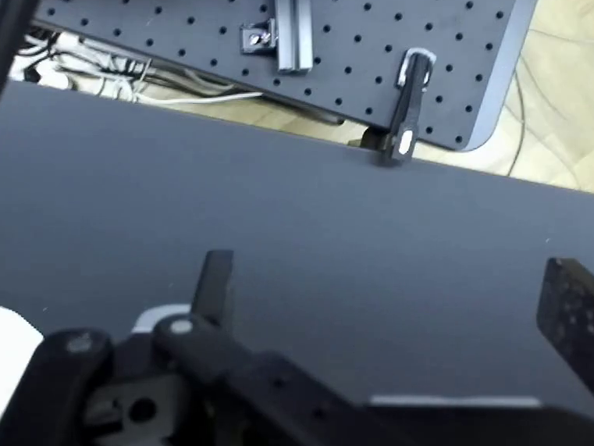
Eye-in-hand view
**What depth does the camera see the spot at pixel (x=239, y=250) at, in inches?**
~22.1 inches

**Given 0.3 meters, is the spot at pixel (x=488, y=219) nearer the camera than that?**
no

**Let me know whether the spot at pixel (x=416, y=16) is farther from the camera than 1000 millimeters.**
no

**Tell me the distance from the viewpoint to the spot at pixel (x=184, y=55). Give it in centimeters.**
~54.0 centimeters

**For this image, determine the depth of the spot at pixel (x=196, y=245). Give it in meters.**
~0.557 meters

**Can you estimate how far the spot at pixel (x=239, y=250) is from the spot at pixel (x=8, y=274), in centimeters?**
~22.3 centimeters

